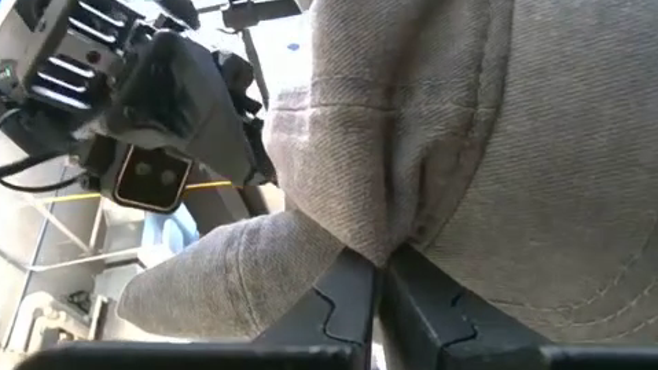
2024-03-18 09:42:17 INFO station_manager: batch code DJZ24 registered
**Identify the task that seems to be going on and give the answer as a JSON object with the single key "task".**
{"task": "gripping and handling a grey fabric item"}

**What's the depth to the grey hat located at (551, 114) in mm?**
94 mm

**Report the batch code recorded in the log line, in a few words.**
Batch code DJZ24

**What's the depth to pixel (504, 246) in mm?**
103 mm

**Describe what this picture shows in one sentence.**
A close-up from a gripper's camera shows dark jaws pinching a piece of greyish stitched fabric, with black robotic equipment and a bright workspace behind it.

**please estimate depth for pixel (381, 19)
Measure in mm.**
89 mm

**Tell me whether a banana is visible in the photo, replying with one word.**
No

